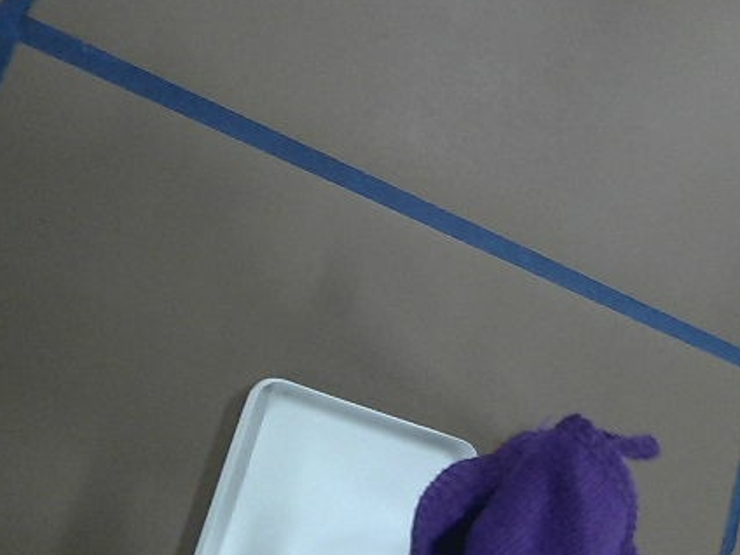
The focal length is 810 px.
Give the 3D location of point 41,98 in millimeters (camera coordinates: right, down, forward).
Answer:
(-119, -65, 293)

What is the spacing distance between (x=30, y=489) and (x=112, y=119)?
0.137 metres

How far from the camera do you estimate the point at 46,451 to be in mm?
290

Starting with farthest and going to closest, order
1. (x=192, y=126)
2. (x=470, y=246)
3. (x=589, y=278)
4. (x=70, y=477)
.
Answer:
(x=589, y=278)
(x=470, y=246)
(x=192, y=126)
(x=70, y=477)

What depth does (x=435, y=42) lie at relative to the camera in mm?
365

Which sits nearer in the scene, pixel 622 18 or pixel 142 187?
pixel 142 187

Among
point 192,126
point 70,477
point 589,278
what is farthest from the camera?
point 589,278

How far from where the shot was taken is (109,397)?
299 mm

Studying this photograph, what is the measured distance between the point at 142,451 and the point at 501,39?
24.3 cm

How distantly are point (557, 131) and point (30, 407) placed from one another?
0.263 m

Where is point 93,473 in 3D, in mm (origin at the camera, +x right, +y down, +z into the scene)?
(-100, 71, 296)

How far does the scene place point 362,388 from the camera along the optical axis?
343 millimetres

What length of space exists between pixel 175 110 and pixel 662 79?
0.257 meters

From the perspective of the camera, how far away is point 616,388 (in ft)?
1.319

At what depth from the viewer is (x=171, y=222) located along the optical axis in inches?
12.26

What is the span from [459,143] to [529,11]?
0.259 ft

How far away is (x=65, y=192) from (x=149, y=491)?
0.375 ft

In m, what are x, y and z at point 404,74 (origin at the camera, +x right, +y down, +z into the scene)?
(0.015, -0.090, 0.357)

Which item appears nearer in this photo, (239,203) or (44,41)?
(44,41)

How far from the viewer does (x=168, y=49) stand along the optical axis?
31.3 cm

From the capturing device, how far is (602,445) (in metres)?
0.204

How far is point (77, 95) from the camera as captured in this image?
29.8 cm

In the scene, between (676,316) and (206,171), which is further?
(676,316)
